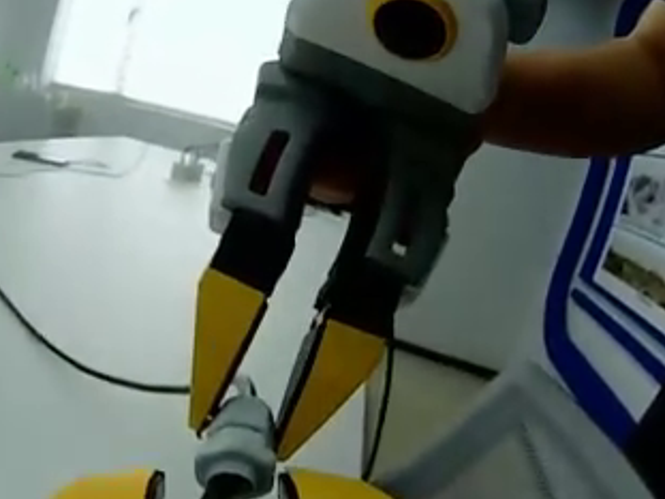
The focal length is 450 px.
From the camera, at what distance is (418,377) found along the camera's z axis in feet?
7.881

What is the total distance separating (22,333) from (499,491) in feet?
1.497

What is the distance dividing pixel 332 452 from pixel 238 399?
291 mm

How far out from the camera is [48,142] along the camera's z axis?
1345 mm

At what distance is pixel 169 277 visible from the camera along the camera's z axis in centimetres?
63.3

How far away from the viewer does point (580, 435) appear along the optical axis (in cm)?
26.0

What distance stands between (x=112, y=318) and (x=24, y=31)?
3.032m

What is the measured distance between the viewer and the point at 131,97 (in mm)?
2426

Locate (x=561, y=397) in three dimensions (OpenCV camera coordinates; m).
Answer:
(0.176, 0.103, 0.295)

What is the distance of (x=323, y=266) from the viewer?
3.095 feet

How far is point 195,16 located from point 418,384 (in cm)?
238.3

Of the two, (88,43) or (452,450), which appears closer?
(452,450)

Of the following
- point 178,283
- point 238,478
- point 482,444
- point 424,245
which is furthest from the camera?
point 178,283

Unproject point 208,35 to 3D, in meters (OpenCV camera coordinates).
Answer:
(-0.646, -1.230, 2.314)

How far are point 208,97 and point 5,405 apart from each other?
2.380 meters

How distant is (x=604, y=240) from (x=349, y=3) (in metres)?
2.118

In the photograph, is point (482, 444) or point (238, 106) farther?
point (238, 106)

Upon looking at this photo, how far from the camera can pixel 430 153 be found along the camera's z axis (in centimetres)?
17.1

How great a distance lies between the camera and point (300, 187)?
6.16 inches

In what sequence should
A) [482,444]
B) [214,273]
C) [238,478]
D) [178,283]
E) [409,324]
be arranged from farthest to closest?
[409,324]
[178,283]
[482,444]
[214,273]
[238,478]

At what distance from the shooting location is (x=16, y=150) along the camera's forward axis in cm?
109.0

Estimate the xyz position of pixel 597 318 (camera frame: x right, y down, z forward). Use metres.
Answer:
(1.208, 0.277, 1.765)

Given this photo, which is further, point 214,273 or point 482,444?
point 482,444
